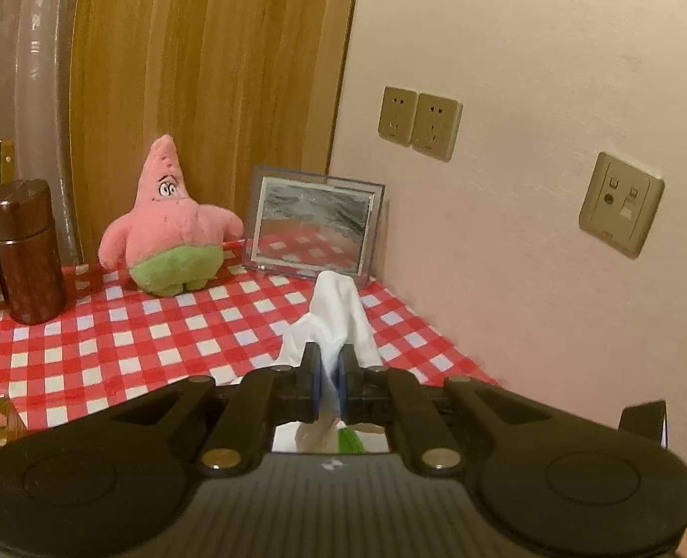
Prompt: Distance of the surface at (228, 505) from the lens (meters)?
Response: About 0.049 meters.

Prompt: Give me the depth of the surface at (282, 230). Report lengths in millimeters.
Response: About 613 millimeters.

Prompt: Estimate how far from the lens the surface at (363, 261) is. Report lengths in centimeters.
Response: About 62.2 centimeters.

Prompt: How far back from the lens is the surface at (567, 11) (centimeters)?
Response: About 29.1 centimeters.

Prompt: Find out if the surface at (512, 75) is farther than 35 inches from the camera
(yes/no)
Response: No.

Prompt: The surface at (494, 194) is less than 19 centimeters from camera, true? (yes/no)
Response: No.

